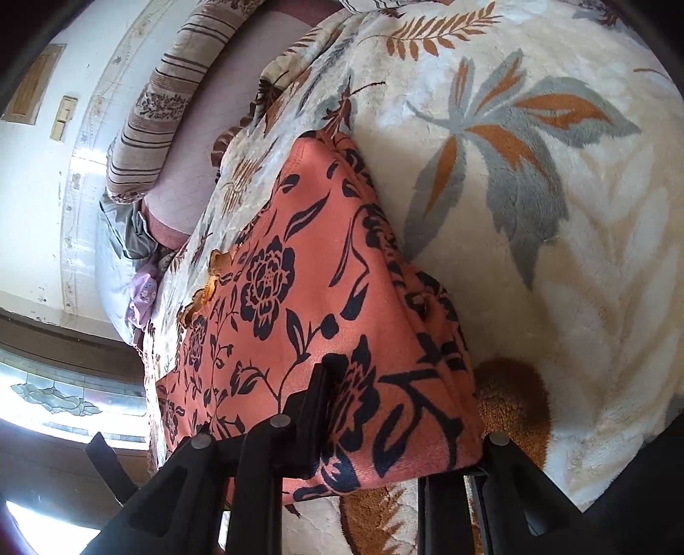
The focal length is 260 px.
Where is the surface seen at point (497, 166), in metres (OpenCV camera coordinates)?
(0.069, -0.062, 0.095)

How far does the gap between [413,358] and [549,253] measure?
0.065m

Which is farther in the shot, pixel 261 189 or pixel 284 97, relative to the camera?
pixel 284 97

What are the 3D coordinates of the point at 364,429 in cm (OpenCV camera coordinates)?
(0.6, 3.9, 7.4)

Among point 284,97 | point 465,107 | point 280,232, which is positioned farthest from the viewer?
point 284,97

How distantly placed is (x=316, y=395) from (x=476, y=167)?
124 mm

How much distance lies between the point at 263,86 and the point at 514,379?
1.867 feet

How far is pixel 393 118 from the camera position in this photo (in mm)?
157

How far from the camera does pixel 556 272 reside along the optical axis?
0.073m

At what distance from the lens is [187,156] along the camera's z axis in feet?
1.548

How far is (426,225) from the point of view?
0.122 meters

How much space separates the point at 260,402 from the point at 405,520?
108 millimetres

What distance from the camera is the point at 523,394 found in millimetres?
76

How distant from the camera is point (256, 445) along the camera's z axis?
66 mm

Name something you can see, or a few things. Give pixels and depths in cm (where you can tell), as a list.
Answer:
- wall (43, 192)
- blanket (555, 255): 7.3 cm

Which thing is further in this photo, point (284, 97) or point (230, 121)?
point (230, 121)

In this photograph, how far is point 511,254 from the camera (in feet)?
0.290

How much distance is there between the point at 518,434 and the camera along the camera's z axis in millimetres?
74
